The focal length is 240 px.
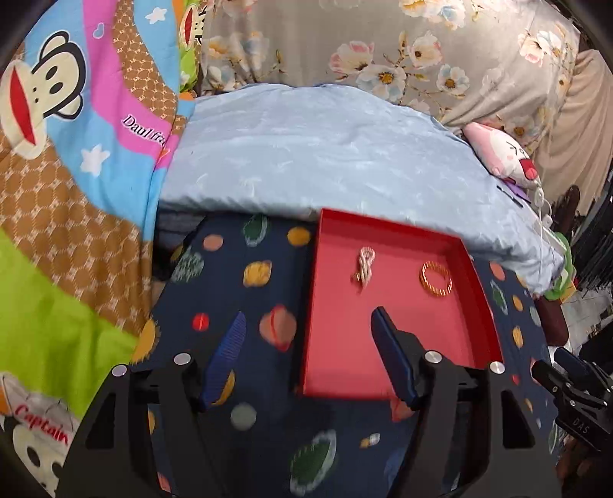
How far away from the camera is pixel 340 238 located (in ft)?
1.148

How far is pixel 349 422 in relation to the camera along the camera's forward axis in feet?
0.598

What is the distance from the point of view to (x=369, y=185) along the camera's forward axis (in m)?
0.408

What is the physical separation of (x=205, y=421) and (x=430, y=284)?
13.33 inches

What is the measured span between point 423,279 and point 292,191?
240 mm

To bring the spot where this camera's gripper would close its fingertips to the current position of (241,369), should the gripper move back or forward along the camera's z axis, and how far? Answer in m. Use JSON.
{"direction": "forward", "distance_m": 0.078}

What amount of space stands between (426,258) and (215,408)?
0.361m

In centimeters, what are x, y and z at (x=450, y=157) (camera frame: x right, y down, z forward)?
(51.5, -33.0, 68.6)

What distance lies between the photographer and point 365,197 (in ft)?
1.243

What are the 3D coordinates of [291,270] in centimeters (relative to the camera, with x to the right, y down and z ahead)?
(-2.0, 2.8, 30.5)

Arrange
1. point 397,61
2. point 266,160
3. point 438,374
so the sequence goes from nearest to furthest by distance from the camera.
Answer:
point 438,374
point 266,160
point 397,61

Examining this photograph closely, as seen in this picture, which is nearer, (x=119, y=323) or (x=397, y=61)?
(x=119, y=323)

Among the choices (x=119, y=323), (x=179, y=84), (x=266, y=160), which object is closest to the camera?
(x=119, y=323)

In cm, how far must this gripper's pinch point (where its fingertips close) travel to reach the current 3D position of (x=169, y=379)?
8.5

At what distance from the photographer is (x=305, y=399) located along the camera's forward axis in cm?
19.6

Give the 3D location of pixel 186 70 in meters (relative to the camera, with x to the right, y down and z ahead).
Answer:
(-0.411, -0.610, 0.550)

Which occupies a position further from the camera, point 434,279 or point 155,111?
point 155,111

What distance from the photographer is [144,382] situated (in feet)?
0.197

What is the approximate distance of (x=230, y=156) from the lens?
402 millimetres

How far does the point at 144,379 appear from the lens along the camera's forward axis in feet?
0.201

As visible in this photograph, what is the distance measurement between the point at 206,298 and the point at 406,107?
3.686 feet

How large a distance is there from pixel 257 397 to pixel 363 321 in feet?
0.484

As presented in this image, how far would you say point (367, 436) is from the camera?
17.2cm

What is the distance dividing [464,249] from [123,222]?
20.22 inches

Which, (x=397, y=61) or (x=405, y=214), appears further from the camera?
(x=397, y=61)

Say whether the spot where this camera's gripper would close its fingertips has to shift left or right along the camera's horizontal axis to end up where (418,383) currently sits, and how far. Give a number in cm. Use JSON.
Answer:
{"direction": "right", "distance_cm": 3.8}

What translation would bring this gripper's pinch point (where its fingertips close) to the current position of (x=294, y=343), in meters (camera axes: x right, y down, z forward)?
(-0.012, 0.065, 0.107)
